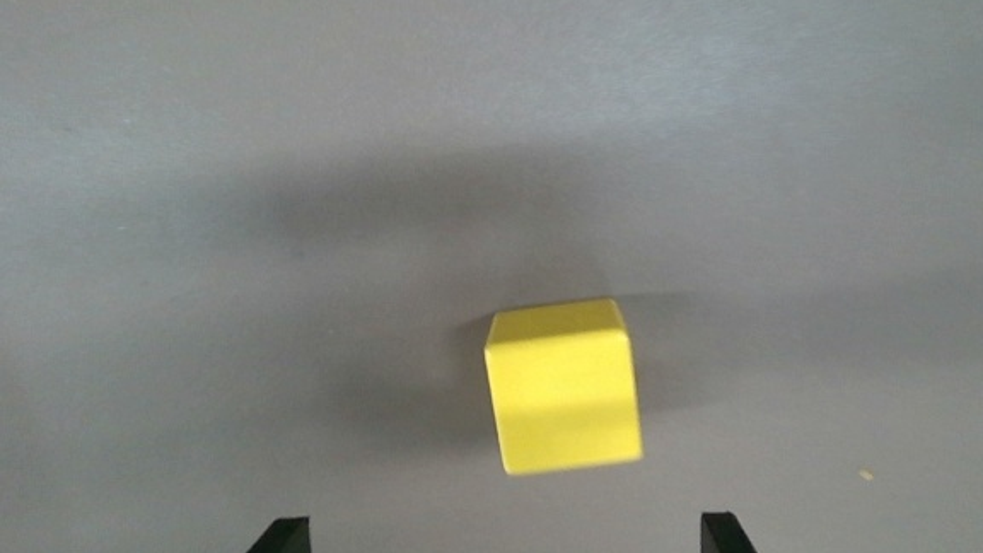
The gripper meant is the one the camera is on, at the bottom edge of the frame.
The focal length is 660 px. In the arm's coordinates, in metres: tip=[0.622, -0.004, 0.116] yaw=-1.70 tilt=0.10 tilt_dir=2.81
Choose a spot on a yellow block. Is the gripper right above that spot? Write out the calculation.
Yellow block: pixel (558, 360)
Going straight down, the gripper lands at: (521, 414)
Error right in the image ≈ 0.014 m
Error up in the image ≈ 0.020 m
Image right, in the arm's axes = (cos(yaw), sin(yaw)) = (cos(-1.70), sin(-1.70)) = (-0.129, -0.992)
Image up, in the arm's axes = (-sin(yaw), cos(yaw)) = (0.992, -0.129)
Move = error right · image right + error up · image up = 0.014 · (-0.129, -0.992) + 0.020 · (0.992, -0.129) = (0.018, -0.016) m
New position = tip + move = (0.622, -0.004) + (0.018, -0.016) = (0.640, -0.020) m
Length of the move = √(0.018² + (-0.016)²) = 0.024 m
Lined up (within 0.02 m)? 0.024 ≥ 0.02, so no
